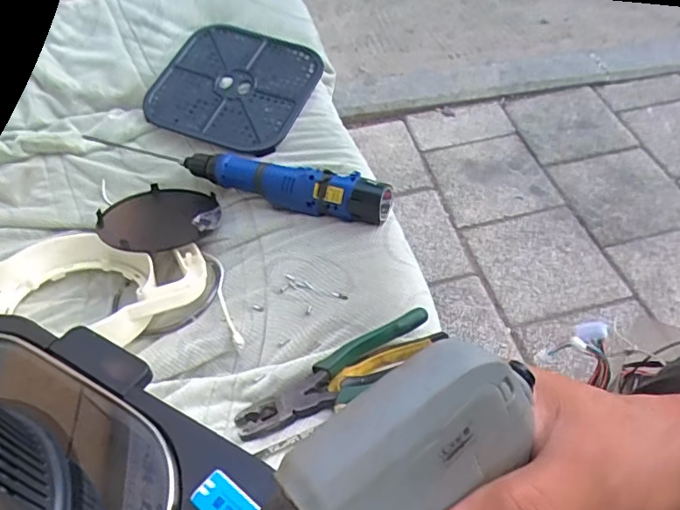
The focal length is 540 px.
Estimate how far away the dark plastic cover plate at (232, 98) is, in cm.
76.7
